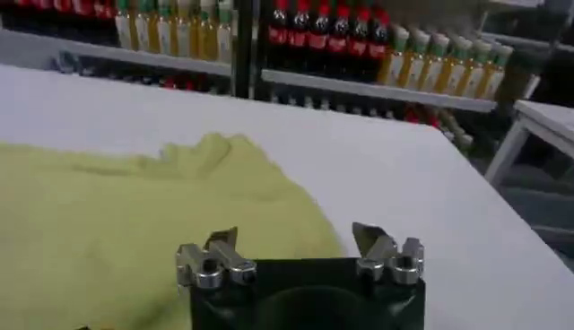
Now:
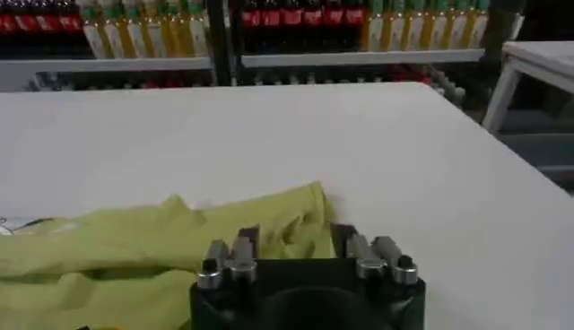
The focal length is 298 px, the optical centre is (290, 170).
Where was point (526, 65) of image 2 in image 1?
[535, 125]
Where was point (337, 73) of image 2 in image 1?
[351, 102]
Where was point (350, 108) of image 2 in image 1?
[360, 140]
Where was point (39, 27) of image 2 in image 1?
[72, 9]
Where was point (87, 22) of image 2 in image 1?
[120, 13]
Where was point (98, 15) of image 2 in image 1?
[131, 8]
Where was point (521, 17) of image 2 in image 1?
[537, 78]
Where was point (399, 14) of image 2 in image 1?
[420, 56]
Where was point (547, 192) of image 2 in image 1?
[543, 257]
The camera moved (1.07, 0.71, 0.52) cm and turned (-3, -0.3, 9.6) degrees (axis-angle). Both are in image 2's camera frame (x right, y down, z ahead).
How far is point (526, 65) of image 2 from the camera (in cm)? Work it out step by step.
Same point in image 1: (535, 125)
Lens distortion: small
Corrected for the turn = (535, 125) rotated by (3, 0.3, -9.6) degrees = (528, 67)
Parallax in x = 528 - 526 = 2 px, too small to triangulate
Estimated depth ≈ 87.9 cm
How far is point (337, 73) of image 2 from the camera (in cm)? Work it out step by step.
Same point in image 1: (351, 102)
Lens distortion: small
Corrected for the turn = (351, 102) rotated by (3, 0.3, -9.6) degrees = (340, 76)
Parallax in x = 340 - 337 = 3 px, too small to triangulate
Estimated depth ≈ 130.5 cm
